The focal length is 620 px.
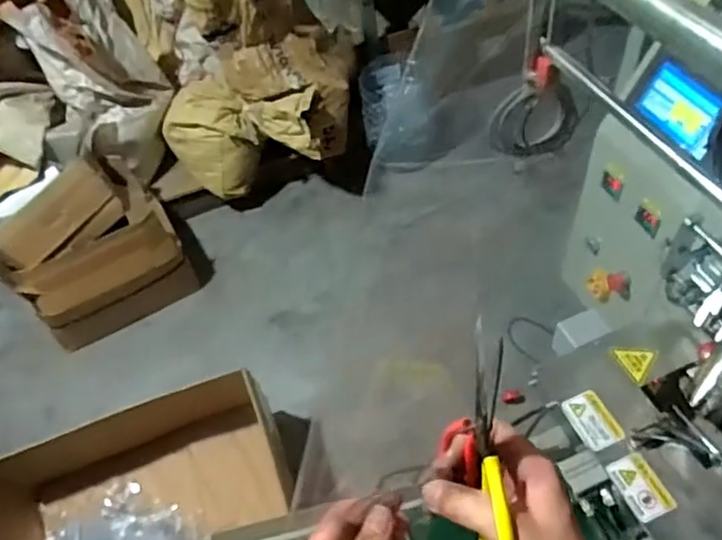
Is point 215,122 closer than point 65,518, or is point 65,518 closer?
point 65,518

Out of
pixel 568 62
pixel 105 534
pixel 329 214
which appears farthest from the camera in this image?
pixel 329 214

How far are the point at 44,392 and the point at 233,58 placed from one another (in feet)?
3.304

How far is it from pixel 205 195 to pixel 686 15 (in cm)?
174.0

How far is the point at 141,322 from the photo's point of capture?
171.6 cm

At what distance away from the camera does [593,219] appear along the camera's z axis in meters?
1.288

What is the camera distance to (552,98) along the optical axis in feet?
2.046

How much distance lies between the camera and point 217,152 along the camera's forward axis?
1.751m

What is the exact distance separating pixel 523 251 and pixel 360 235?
461 millimetres

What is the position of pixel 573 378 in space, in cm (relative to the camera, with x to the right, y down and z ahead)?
(35.8, 18.4, 104.3)

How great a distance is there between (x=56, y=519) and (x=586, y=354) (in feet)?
3.628

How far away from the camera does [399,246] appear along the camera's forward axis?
5.644 ft

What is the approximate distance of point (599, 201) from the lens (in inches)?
48.45

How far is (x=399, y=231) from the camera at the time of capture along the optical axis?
5.753 ft

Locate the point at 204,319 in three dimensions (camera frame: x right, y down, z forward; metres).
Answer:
(-0.429, 0.135, 1.702)

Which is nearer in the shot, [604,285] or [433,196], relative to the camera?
[604,285]

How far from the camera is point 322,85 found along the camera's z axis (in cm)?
181.5

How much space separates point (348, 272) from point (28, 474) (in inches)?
34.96

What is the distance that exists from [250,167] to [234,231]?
8.47 inches

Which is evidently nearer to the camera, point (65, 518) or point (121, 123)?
point (65, 518)

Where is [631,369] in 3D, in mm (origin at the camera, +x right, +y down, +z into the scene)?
(449, 165, 1027)

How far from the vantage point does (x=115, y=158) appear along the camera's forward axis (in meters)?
1.679

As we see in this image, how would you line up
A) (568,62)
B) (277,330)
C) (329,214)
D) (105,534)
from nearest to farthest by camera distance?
(568,62)
(105,534)
(277,330)
(329,214)
